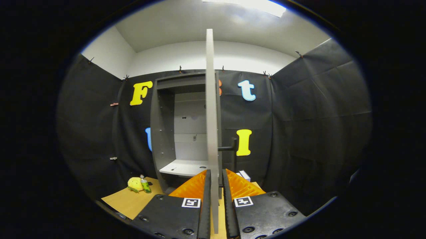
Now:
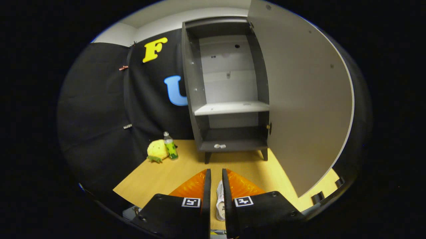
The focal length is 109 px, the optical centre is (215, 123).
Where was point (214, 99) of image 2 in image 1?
[182, 157]
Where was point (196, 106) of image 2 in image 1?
[162, 164]
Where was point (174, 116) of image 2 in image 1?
[151, 161]
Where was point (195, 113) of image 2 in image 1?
[159, 170]
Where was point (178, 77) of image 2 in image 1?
hidden
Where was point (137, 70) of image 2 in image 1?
[125, 111]
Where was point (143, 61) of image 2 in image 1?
[130, 103]
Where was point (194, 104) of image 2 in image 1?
[160, 162]
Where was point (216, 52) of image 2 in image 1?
[187, 113]
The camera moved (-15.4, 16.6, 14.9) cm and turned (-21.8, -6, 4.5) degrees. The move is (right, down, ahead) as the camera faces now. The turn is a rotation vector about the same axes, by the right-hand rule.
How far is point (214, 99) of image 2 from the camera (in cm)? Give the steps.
Match in image 1: (182, 157)
Lens distortion: too large to triangulate
Depth ≈ 71.9 cm
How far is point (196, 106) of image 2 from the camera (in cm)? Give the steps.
Match in image 1: (162, 164)
Lens distortion: too large to triangulate
Depth ≈ 51.6 cm
